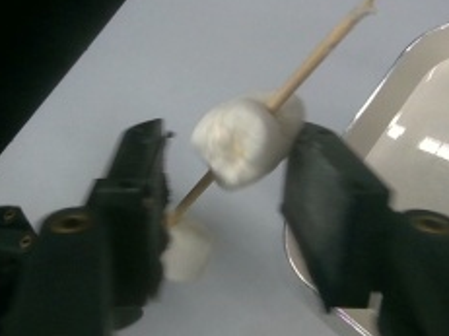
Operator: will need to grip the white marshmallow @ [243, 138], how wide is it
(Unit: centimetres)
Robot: 1.8 cm
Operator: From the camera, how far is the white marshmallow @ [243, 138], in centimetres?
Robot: 9.6 cm
